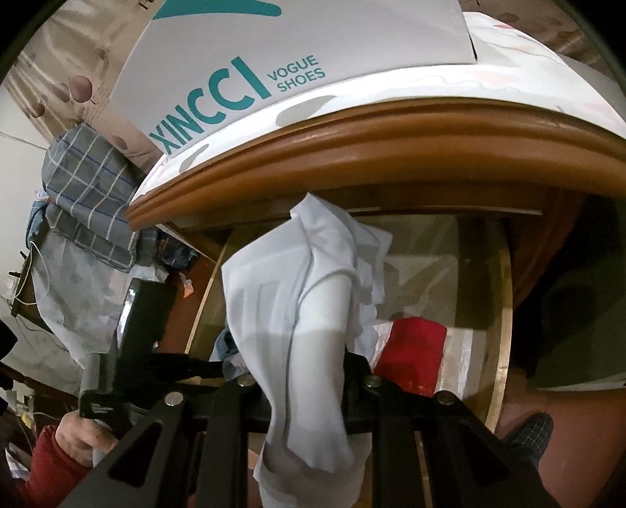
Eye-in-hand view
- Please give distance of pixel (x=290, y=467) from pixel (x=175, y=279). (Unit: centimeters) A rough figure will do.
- ~119 cm.
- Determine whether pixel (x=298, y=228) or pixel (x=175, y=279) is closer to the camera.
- Pixel (x=298, y=228).
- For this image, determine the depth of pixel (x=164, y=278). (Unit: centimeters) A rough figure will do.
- ~102 cm.
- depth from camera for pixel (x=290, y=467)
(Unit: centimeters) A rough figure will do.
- ~6 cm.
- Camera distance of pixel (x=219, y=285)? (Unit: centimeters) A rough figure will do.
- ~34 cm.
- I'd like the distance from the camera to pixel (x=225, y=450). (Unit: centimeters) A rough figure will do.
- ~5 cm.
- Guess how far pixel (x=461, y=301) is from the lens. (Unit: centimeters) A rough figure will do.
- ~23 cm.
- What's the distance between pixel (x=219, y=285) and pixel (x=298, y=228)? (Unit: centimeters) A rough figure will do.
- ~28 cm.
